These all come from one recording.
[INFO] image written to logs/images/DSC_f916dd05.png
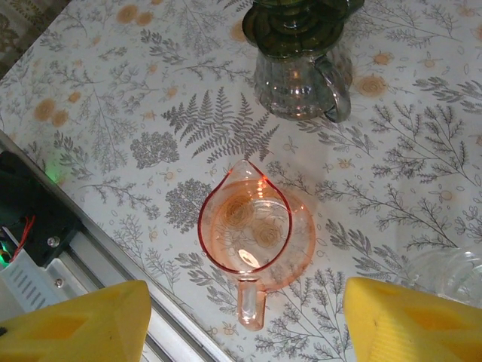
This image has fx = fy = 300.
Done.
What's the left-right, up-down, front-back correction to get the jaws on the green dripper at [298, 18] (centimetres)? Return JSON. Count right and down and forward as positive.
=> {"right_cm": 4.5, "down_cm": -9.1, "forward_cm": 20.1}
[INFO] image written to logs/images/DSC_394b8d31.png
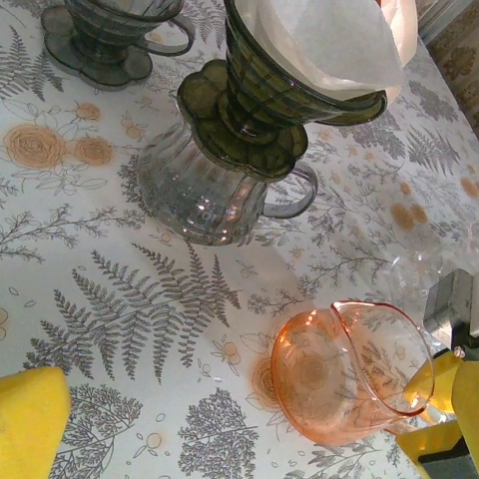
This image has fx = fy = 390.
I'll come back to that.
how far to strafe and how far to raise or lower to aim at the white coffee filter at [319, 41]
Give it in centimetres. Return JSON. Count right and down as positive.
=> {"right_cm": 3.9, "down_cm": -7.8}
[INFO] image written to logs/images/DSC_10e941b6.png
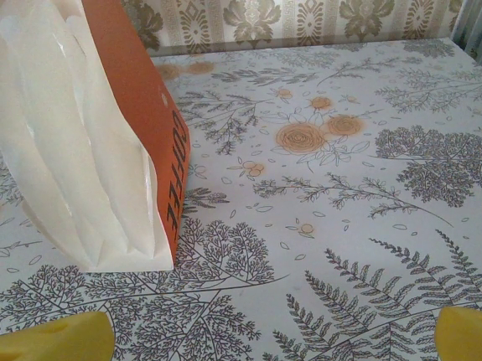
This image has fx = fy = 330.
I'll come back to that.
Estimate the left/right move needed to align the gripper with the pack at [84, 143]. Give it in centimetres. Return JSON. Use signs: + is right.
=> {"right_cm": -8.7}
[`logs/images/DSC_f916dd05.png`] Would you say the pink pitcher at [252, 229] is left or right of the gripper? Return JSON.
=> {"result": "right"}
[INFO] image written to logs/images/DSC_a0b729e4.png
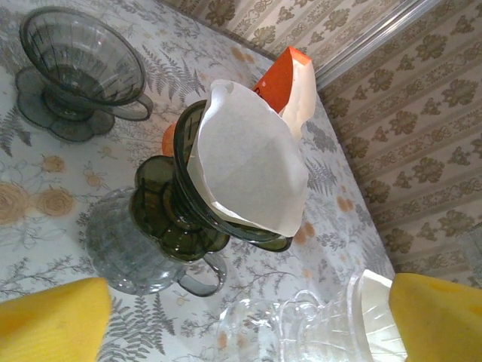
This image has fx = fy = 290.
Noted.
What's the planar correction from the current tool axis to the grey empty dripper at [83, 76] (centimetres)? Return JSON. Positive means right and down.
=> {"right_cm": -17.1, "down_cm": -3.8}
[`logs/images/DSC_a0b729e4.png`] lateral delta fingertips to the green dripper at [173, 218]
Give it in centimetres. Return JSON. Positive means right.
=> {"right_cm": -5.8}
